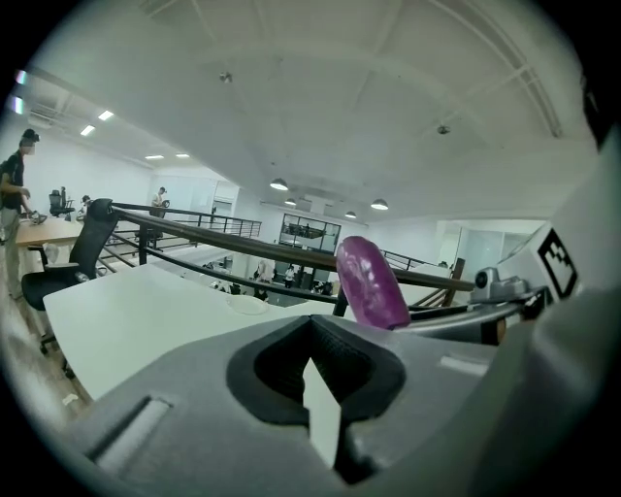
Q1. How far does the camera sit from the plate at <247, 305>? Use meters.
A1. Measured from the camera, the plate at <247, 305> is 0.551 meters away.

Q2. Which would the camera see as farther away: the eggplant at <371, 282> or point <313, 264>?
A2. Ranking the eggplant at <371, 282> and point <313, 264> by depth, the farther comes out as point <313, 264>.

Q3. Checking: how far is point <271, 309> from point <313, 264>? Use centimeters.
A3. The segment joining point <271, 309> and point <313, 264> has a length of 28.6 centimeters.

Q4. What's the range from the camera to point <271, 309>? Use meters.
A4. From the lens, point <271, 309> is about 0.579 meters away.

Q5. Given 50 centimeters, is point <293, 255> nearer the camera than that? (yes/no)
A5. No

